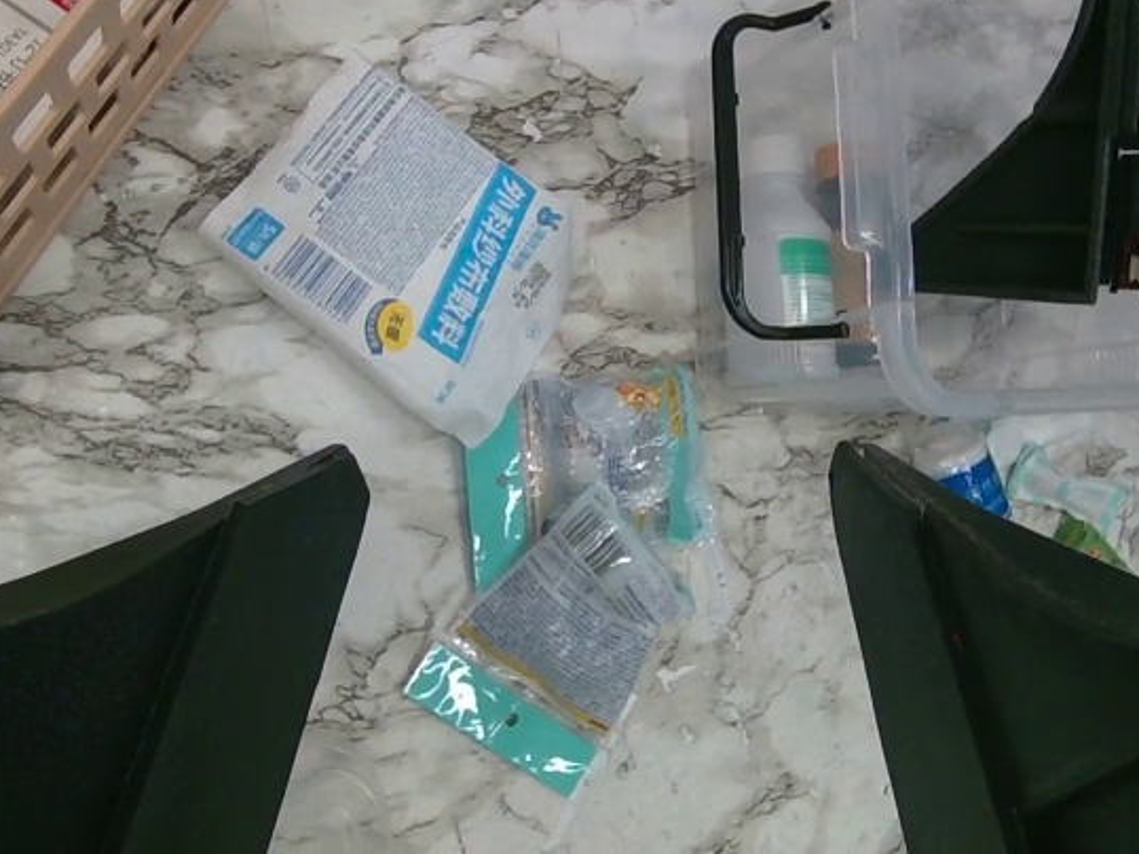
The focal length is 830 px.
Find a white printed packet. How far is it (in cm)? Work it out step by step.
Pixel: (419, 252)
Edge pixels: (282, 140), (539, 349)
Apparent size = √((539 - 282)² + (349 - 140)²) = 331 px
Physical size ≈ 10.9 cm
Depth = focal length · physical size / apparent size = 830 · 10.9 / 331 = 27.3 cm
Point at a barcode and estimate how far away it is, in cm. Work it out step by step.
Pixel: (311, 271)
Edge pixels: (286, 253), (358, 306)
Apparent size = √((358 - 286)² + (306 - 253)²) = 89 px
Physical size ≈ 2.7 cm
Depth = focal length · physical size / apparent size = 830 · 2.7 / 89 = 25.2 cm
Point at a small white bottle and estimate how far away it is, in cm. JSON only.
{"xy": [789, 267], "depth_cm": 31.5}
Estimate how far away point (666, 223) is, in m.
0.35
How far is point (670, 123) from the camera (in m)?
0.35
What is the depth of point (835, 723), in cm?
36.8
